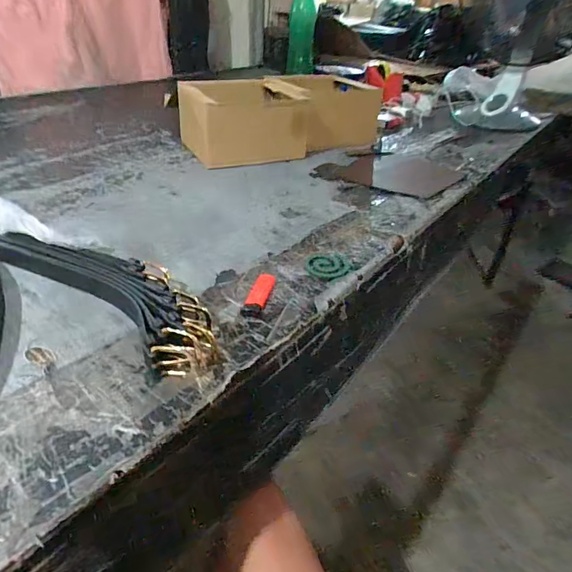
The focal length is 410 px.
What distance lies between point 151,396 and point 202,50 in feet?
5.294

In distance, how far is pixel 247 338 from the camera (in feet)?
1.536

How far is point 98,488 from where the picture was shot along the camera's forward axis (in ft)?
1.075

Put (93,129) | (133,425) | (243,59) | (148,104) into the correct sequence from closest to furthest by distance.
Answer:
1. (133,425)
2. (93,129)
3. (148,104)
4. (243,59)

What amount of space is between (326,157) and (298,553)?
76.2cm

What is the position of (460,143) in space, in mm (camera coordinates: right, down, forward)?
(470, -386, 1109)

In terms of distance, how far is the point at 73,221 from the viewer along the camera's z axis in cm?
65.6

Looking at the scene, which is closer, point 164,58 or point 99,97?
point 99,97

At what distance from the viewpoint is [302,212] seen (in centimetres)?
73.2

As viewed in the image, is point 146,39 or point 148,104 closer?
point 148,104

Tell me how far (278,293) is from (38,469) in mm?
312

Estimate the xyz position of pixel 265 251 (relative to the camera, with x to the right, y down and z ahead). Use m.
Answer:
(-0.031, -0.053, 0.624)

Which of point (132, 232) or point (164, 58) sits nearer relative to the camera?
point (132, 232)

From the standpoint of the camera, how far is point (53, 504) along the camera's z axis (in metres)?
0.314

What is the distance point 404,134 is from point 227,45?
1112mm

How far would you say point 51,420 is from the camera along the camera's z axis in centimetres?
37.1

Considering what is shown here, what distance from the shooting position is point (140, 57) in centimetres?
146.5

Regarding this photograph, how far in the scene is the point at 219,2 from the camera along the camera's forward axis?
178.3cm

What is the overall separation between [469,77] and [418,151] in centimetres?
97.1

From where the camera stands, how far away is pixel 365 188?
2.699 feet

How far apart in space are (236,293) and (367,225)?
11.14 inches

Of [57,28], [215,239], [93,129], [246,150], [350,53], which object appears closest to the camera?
[215,239]

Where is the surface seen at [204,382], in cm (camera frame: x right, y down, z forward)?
(-8.3, 9.7, 41.5)
